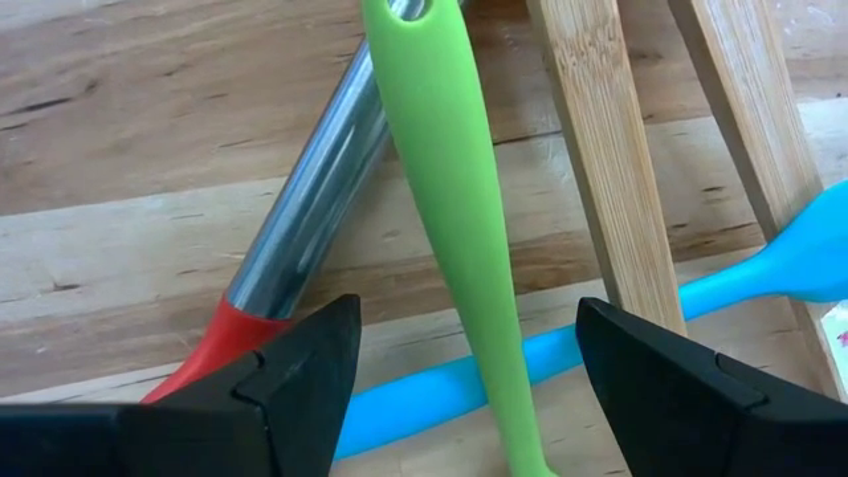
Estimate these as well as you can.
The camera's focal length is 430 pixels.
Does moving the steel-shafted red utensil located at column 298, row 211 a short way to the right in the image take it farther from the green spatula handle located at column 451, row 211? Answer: No
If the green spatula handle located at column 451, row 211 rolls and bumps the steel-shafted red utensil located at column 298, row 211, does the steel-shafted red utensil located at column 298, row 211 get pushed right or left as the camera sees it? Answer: Left
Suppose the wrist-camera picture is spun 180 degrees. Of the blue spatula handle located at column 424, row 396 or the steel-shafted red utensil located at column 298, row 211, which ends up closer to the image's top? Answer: The blue spatula handle
